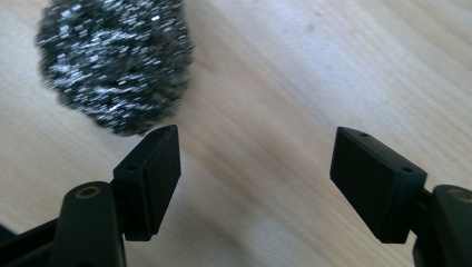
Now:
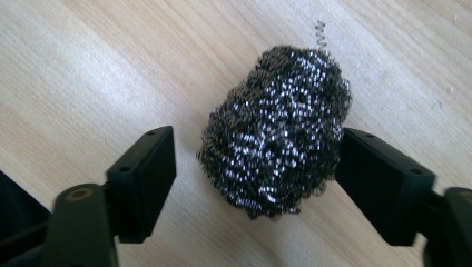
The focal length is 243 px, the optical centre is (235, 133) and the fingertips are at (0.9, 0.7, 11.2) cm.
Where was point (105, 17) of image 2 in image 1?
out of view
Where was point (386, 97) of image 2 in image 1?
[260, 21]
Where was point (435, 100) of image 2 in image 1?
[307, 23]
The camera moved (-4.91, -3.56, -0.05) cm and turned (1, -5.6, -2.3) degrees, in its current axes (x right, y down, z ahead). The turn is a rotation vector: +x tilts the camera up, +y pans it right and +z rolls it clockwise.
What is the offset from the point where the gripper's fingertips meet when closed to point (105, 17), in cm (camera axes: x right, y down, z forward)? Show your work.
In image 1: out of view, so can't triangulate
Estimated depth ≈ 12.1 cm
Right of the camera ≈ -6.6 cm
Down from the camera ≈ -5.9 cm
From the fingertips = (right, down, depth) − fingertips = (-6.6, -5.9, 12.1) − (0.9, 0.7, 11.2) = (-7.5, -6.6, 0.9) cm
Between the fingers? no
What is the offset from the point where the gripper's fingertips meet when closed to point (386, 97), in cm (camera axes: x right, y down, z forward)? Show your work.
In image 1: (260, 21)
Lens distortion: small
Corrected for the turn = (260, 21) rotated by (-1, 5.6, 2.3) degrees = (288, 26)
Disparity in x = 288 − 386 = -98 px
Pixels from centre = 288 − 235 = 53 px
Depth = (focal length × move right − pixels from centre × move ahead) / disparity = (243 × (-4.91) − 53 × (-0.05)) / (-98) = (-1193.13 − (-2.65)) / (-98) = -1190.48 / (-98) = 12.1 cm
Right of the camera = (x − centre x) × depth / focal length = (386 − 235) × 12.1 / 243 = 7.5 cm
Down from the camera = (y − centre y) × depth / focal length = (97 − 133) × 12.1 / 243 = -1.8 cm
From the fingertips = (right, down, depth) − fingertips = (7.5, -1.8, 12.1) − (0.9, 0.7, 11.2) = (6.6, -2.5, 0.9) cm
Between the fingers? no
